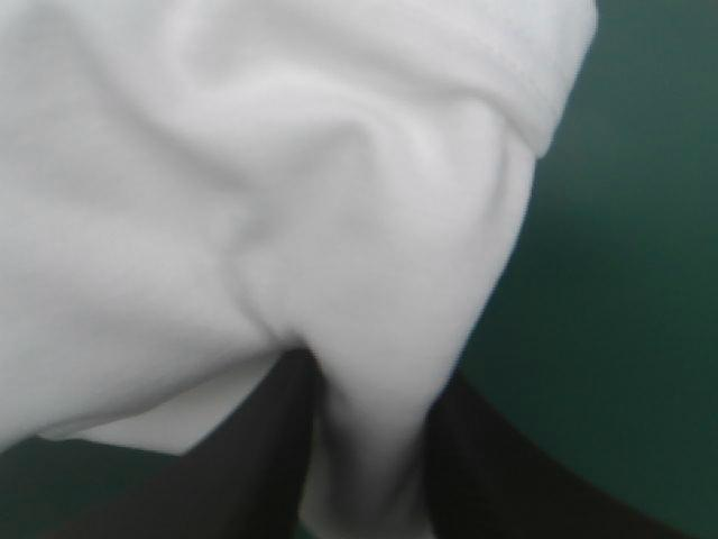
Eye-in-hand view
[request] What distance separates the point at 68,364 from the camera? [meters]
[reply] It's 0.134 meters away.
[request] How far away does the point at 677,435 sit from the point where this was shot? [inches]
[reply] Approximately 6.3 inches.
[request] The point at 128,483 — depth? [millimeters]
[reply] Looks like 183 millimeters.
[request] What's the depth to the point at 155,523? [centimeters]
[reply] I'd say 6.0 centimeters.
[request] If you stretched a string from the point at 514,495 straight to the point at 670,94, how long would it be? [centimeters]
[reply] Best guess: 10.7 centimeters.
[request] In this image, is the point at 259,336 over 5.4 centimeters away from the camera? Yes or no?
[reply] Yes
